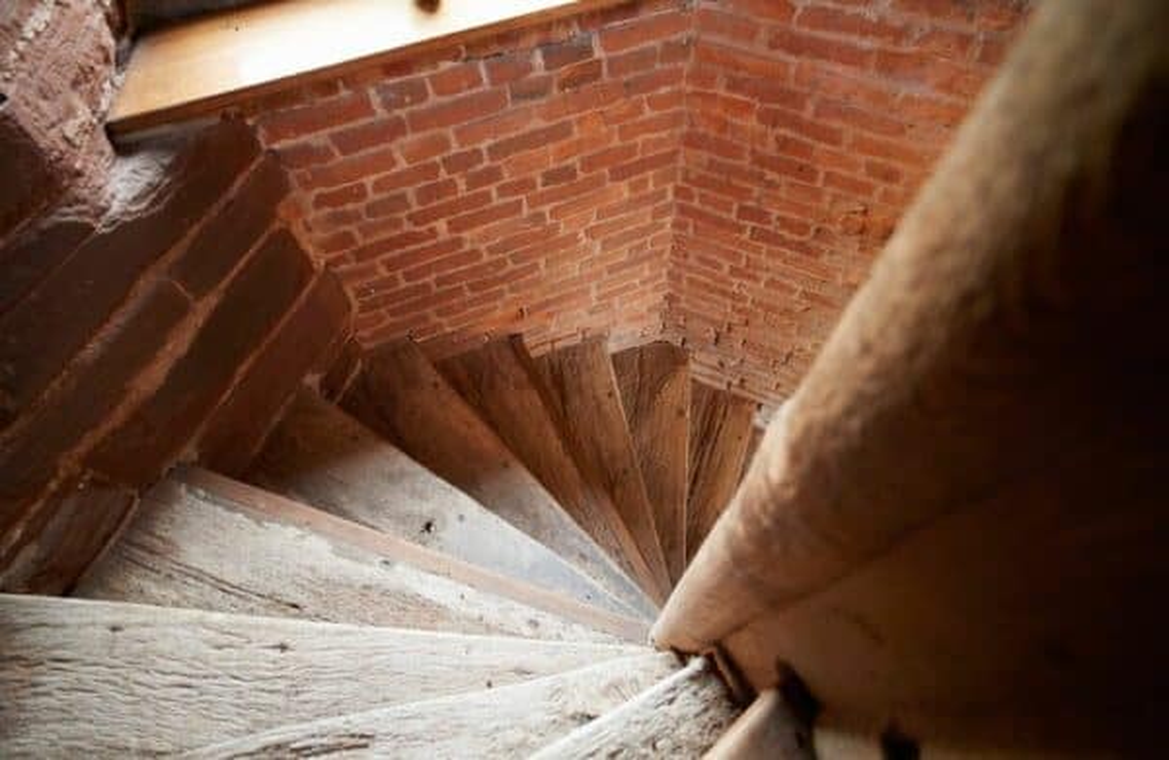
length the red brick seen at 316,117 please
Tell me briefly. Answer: 0.22 meters.
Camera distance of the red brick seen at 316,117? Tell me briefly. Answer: Estimated at 1.55 meters.
